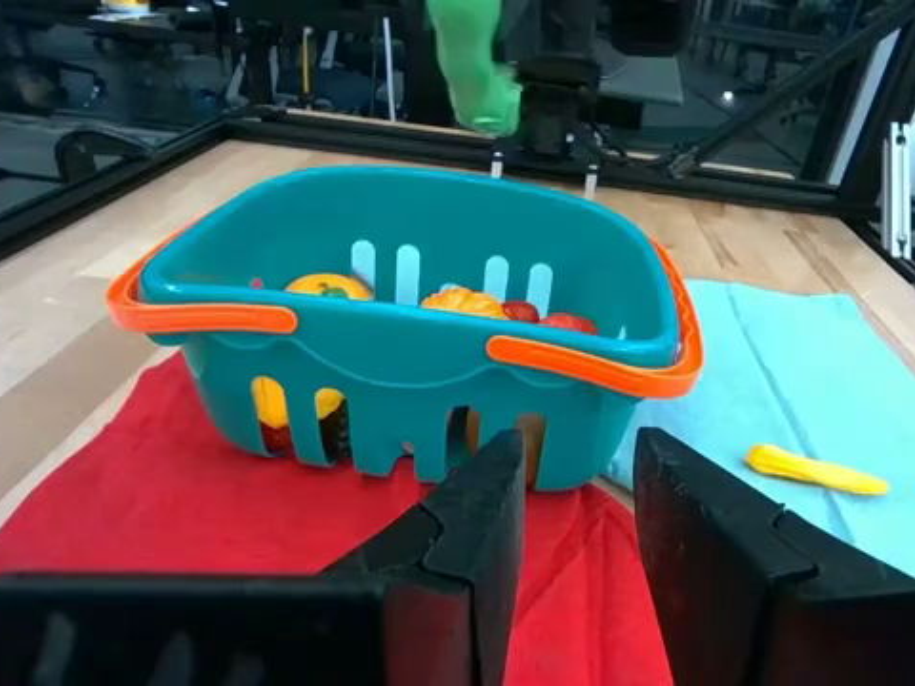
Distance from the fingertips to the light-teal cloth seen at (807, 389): 33.2 cm.
